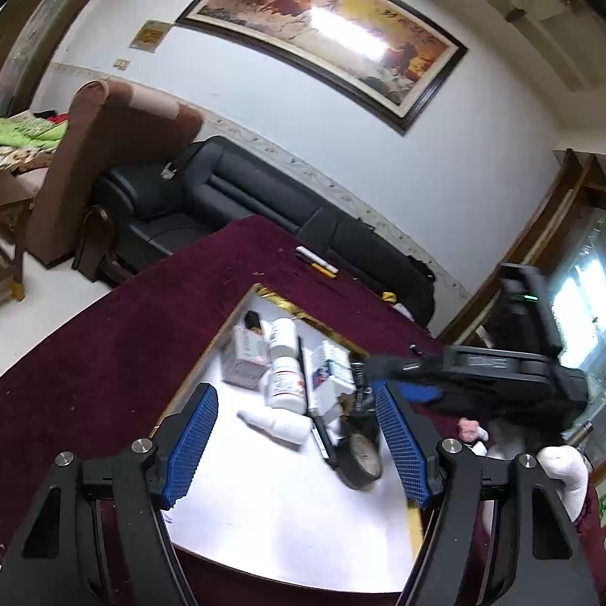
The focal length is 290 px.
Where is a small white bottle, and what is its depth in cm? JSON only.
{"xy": [279, 422], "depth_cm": 22.4}
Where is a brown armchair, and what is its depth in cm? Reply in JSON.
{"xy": [74, 163], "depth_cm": 74.0}
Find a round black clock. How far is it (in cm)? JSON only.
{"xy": [361, 455], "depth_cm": 24.4}
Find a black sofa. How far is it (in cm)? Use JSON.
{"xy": [247, 196], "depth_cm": 145.5}
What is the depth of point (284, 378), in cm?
25.4
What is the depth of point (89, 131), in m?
0.685
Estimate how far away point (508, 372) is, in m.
0.139
